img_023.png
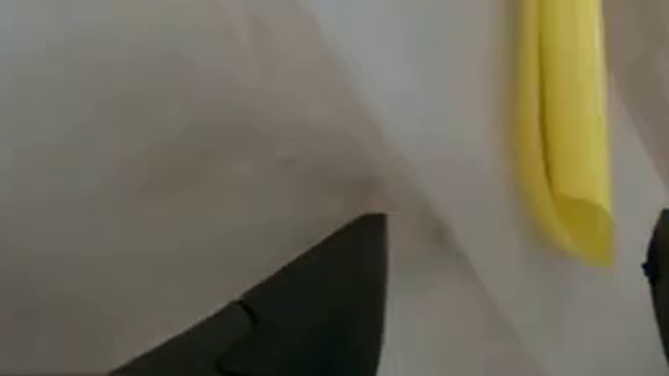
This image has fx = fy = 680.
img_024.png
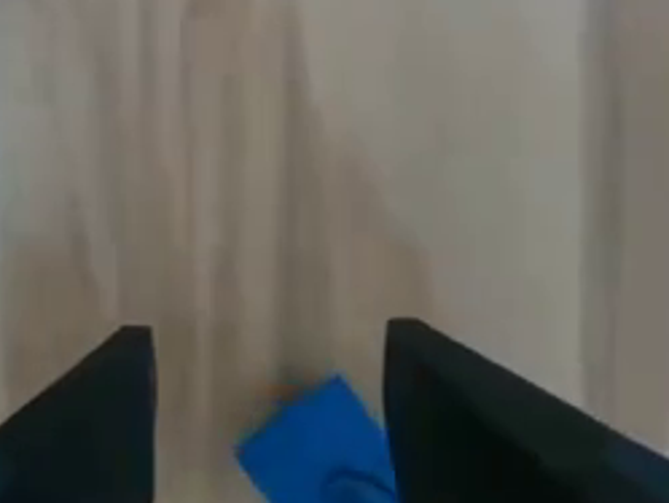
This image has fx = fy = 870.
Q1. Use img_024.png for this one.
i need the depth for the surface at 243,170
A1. 13.0 centimeters.

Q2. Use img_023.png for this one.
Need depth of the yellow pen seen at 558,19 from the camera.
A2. 11.2 centimeters.

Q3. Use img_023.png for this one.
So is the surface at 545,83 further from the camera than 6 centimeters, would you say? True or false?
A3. True.

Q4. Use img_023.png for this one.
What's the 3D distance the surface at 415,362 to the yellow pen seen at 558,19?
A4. 6.4 centimeters.

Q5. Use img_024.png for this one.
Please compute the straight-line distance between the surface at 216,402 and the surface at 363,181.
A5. 4.0 centimeters.

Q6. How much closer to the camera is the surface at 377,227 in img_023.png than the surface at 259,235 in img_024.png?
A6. 3.2 centimeters.

